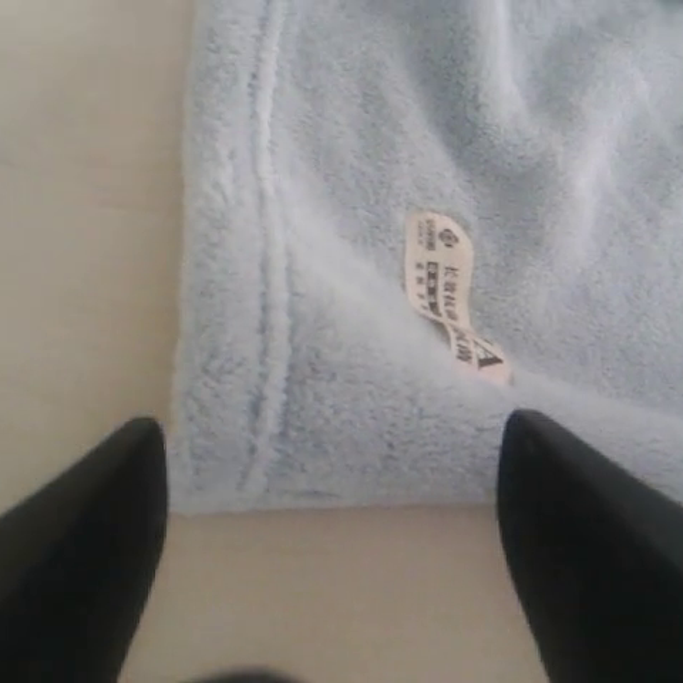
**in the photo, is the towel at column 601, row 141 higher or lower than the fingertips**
higher

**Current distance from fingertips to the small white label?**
3.8 inches

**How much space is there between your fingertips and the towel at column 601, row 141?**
6.2 inches

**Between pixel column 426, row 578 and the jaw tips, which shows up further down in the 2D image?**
pixel column 426, row 578

